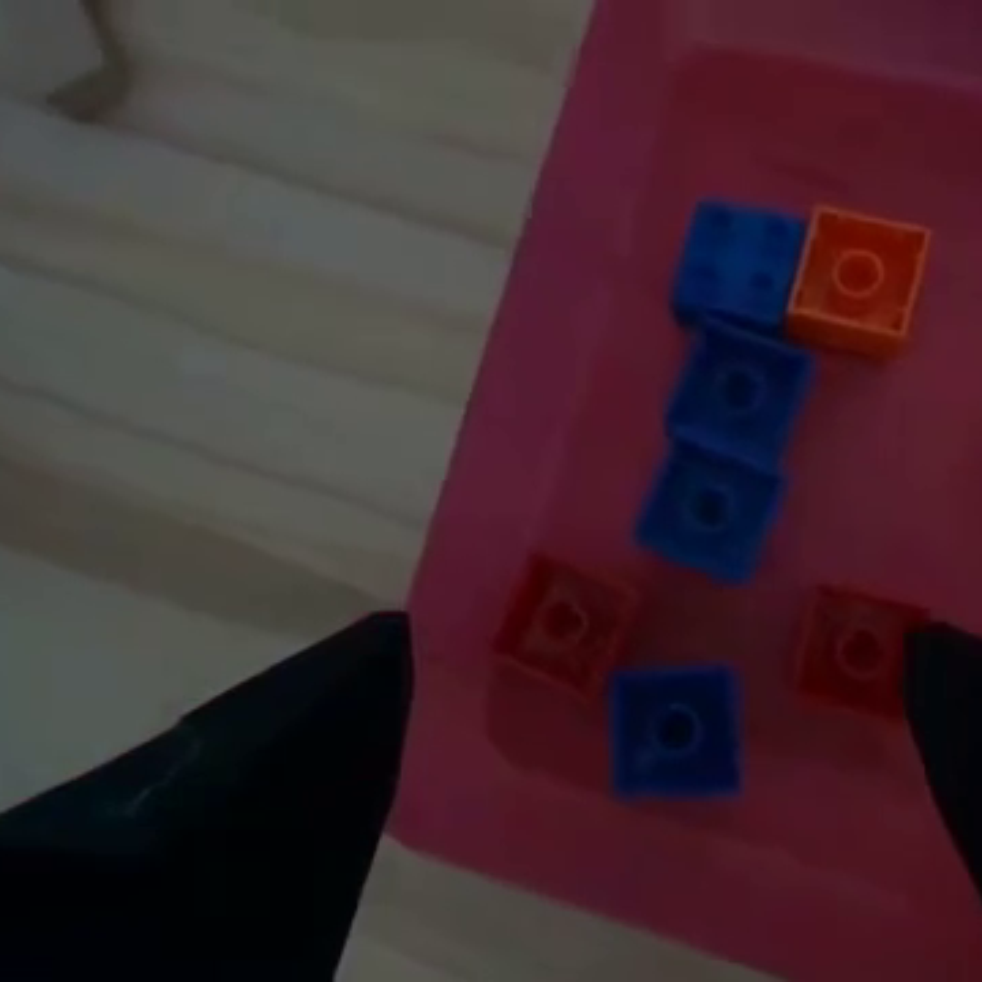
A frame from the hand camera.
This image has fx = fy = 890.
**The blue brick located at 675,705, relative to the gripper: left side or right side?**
Right.

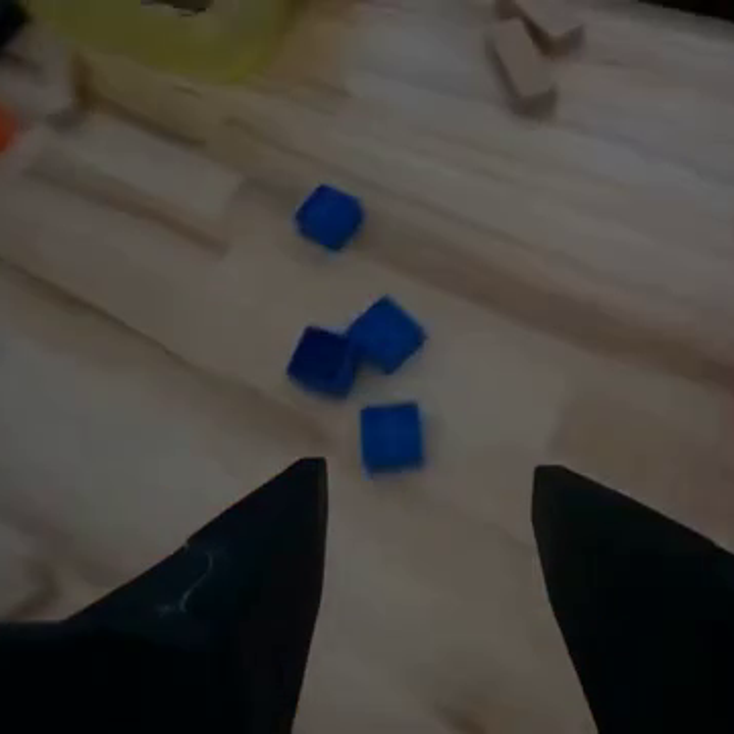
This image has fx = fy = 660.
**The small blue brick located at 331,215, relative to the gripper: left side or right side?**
Left.

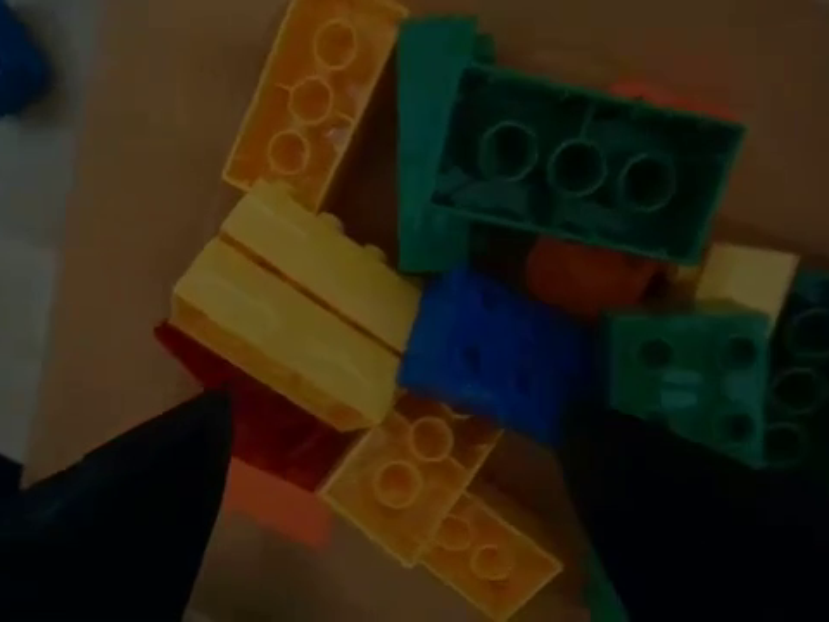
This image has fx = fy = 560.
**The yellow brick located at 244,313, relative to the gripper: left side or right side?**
Left.

